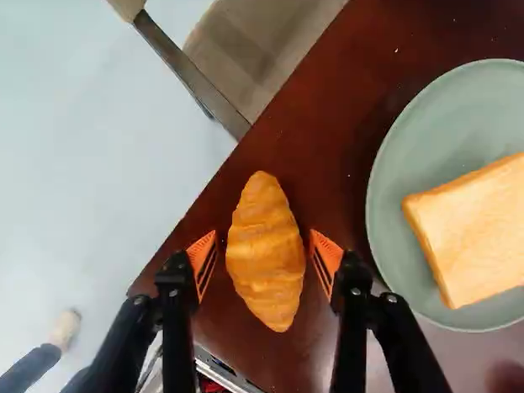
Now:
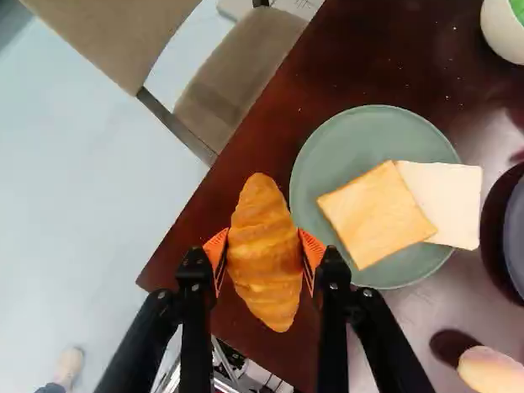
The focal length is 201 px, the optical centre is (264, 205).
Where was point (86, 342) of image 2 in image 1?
[83, 304]
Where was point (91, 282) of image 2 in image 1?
[86, 247]
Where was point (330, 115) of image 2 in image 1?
[439, 68]
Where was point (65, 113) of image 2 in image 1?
[52, 52]
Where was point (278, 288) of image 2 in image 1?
moved
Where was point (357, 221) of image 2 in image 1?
[463, 240]
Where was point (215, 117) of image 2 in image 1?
[237, 65]
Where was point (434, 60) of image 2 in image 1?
out of view
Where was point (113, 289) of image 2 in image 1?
[109, 256]
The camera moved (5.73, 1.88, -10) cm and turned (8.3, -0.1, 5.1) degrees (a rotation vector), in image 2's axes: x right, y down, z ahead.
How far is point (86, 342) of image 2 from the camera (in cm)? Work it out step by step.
Match in image 1: (83, 304)
Lens distortion: too large to triangulate
Depth by eye ≈ 99.3 cm
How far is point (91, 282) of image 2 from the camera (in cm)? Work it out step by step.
Match in image 1: (86, 247)
Lens distortion: small
Without the rotation = (86, 247) rotated by (-8.3, 0.1, -5.1) degrees = (84, 295)
Shift in y = 295 - 282 = 13 px
Pixels from centre = 295 - 205 = 90 px
Depth = (focal length * move down - pixels from centre * move ahead) / shift = (201 * 1.88 - 90 * (-10)) / 13 = (377.88 - (-900)) / 13 = 1277.88 / 13 = 98.3 cm
